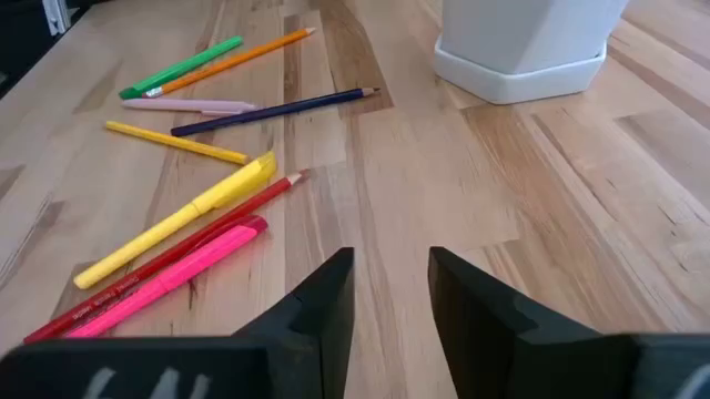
If you're looking at the thin red pencil seen at (x=58, y=326) in the image and want to look at the bright pink pen seen at (x=220, y=247) next, which way do you shift your gaze, right or left?

right

With the camera turned upside down around its lens axis, which side of the bright pink pen seen at (x=220, y=247) would the dark pencil seen at (x=346, y=95) be on, left or right?

left

Which way should the wrist camera pan, right or left, to push the yellow stick seen at (x=217, y=153) out of the image soonest?

right

If the arm carries something sideways from the yellow stick seen at (x=217, y=153) to the thin red pencil seen at (x=58, y=326), which direction does it move across the picture, right or left?

left

